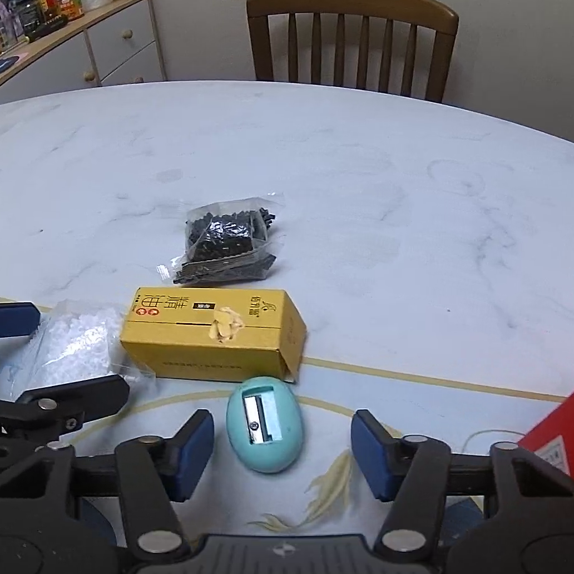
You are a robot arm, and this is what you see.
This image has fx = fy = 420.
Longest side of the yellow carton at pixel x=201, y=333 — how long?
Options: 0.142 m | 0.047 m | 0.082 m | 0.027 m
0.082 m
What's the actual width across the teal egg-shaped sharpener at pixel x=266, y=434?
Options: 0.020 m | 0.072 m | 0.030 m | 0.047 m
0.030 m
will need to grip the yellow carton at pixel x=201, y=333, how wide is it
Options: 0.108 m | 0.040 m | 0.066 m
0.040 m
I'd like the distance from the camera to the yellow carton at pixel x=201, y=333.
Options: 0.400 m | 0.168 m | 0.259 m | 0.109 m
0.168 m
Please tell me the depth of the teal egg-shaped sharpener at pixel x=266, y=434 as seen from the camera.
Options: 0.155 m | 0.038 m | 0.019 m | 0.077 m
0.155 m
